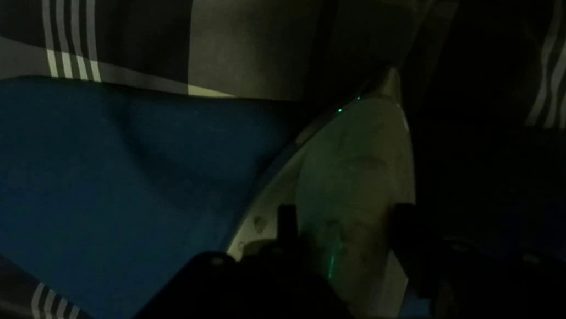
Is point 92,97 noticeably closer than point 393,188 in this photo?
No

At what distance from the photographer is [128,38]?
25.5cm

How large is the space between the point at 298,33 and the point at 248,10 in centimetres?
3.3

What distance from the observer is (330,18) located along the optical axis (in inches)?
9.56

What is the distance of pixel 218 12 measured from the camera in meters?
0.246

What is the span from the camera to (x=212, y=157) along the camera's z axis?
0.253 meters

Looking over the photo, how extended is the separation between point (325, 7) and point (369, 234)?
5.69 inches

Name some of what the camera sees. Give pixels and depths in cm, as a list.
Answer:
- iron (360,146): 17.9 cm

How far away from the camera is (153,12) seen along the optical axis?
25.0cm

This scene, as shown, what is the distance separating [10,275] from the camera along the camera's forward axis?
1.011 ft

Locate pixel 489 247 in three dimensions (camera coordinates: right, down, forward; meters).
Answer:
(0.126, 0.054, 0.247)

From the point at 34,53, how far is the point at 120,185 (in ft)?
0.345

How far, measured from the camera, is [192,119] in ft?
0.820

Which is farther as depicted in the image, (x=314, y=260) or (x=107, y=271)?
(x=107, y=271)

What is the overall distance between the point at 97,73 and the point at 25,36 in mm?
55

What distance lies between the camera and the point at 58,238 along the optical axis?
28.1cm

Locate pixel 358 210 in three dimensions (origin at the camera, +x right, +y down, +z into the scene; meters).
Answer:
(0.031, 0.021, 0.163)

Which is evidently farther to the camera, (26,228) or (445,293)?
(26,228)
